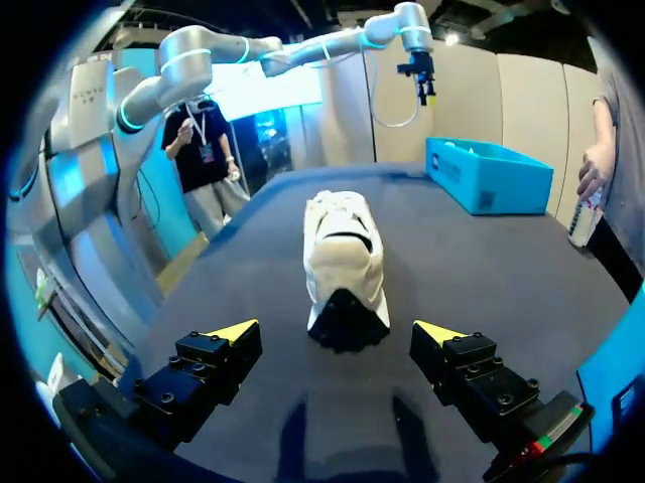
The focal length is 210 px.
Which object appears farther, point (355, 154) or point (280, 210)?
point (355, 154)

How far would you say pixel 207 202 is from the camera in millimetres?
1173

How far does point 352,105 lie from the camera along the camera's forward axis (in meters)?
1.579

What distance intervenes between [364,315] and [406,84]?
6.732 feet

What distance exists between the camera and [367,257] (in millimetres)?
180

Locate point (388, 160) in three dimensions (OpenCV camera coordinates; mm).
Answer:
(480, -807, 1803)

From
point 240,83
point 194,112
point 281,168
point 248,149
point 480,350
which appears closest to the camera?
point 480,350

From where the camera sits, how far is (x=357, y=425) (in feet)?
0.458

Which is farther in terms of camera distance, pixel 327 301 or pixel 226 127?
pixel 226 127

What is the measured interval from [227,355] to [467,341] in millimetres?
103

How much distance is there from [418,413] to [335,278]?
152 mm

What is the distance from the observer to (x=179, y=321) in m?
0.258

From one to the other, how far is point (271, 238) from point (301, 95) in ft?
5.699

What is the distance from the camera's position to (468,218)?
0.412 meters

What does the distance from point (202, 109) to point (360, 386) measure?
146.5cm

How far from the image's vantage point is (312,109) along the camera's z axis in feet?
5.711

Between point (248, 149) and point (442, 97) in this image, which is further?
point (248, 149)

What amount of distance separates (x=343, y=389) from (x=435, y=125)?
2.219 m

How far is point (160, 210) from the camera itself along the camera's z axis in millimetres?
1735

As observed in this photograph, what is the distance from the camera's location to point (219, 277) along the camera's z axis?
0.346 metres

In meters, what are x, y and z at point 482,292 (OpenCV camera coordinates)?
(0.205, 0.063, 0.243)

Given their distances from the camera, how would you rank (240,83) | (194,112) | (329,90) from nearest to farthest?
(194,112) → (240,83) → (329,90)

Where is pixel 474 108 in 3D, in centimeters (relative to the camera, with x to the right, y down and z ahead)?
(138.9, -141.2, 145.2)
